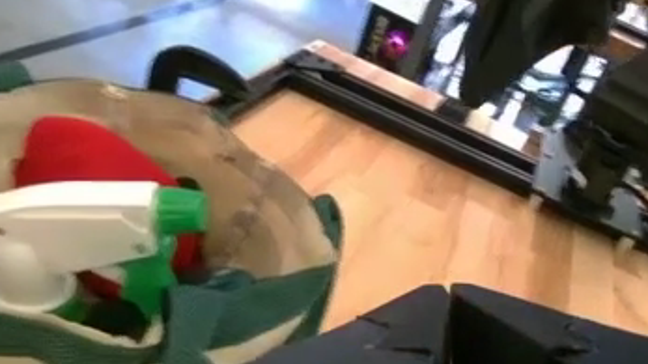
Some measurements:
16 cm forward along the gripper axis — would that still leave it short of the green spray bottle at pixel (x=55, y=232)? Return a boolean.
False
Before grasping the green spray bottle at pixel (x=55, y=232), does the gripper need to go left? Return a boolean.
True
